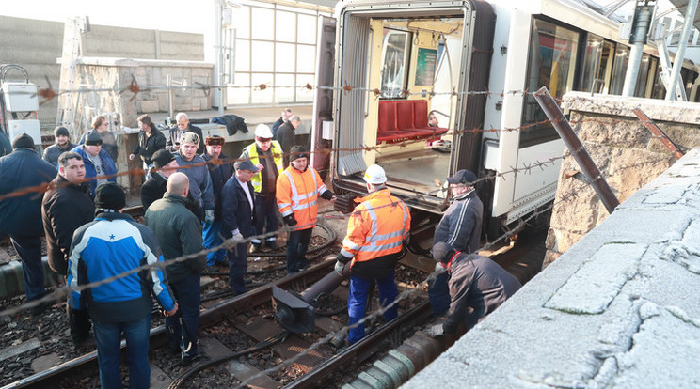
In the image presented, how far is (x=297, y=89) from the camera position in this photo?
15320mm

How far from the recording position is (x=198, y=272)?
4.21 metres

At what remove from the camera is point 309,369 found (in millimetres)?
4309

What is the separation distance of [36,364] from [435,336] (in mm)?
3374

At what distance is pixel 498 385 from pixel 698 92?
22.4m

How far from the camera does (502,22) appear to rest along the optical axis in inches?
211

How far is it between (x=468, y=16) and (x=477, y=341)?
456 cm

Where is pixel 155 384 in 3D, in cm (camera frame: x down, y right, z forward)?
(154, -157, 402)

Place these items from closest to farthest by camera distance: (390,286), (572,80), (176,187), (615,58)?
(176,187) → (390,286) → (572,80) → (615,58)

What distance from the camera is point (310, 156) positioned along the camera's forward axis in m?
7.28

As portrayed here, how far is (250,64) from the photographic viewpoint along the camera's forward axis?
1402 cm

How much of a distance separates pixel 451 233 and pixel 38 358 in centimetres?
378

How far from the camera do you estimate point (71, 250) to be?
3.42m

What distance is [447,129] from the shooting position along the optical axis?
1050cm

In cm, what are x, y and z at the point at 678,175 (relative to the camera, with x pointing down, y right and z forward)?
(-11, 192, 291)

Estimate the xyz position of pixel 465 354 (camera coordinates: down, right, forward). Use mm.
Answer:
(396, 285, 1230)

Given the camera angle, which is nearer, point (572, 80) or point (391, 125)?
point (572, 80)

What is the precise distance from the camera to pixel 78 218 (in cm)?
445

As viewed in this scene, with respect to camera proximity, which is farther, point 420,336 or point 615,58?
point 615,58

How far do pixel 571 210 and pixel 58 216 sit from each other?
4.31 metres

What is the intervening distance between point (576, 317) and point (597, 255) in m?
0.55

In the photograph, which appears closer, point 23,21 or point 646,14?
point 646,14

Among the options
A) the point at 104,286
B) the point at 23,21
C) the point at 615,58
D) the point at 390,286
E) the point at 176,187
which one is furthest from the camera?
the point at 23,21
